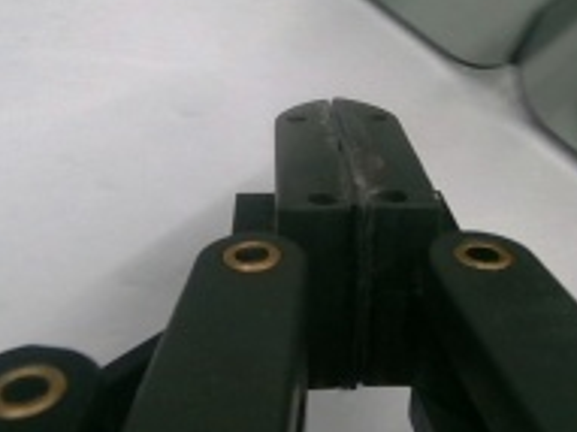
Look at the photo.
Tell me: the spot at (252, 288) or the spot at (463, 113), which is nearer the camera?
spot at (252, 288)
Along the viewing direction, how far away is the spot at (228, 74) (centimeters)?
14.8
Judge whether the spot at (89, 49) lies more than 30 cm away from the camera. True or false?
false
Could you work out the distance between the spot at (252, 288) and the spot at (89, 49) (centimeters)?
9.7
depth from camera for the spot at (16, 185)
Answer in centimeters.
12.9
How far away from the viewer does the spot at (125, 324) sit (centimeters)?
11.7
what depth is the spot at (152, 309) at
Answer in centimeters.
11.9
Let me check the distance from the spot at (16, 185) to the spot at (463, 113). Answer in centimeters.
9.7
